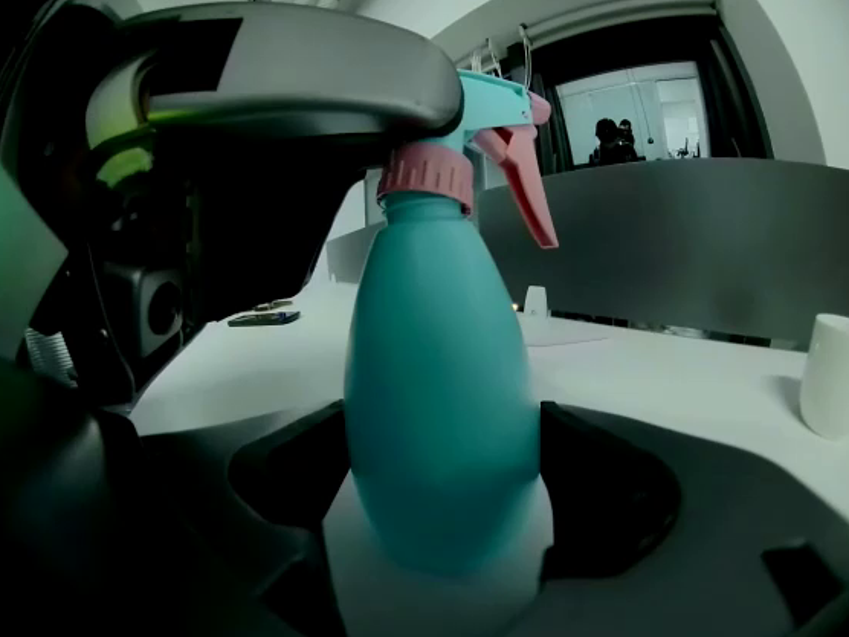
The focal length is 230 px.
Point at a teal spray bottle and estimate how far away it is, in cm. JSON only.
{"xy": [440, 407], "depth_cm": 5.7}
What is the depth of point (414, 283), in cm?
6.3
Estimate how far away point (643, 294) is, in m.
0.273
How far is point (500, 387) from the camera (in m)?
0.062
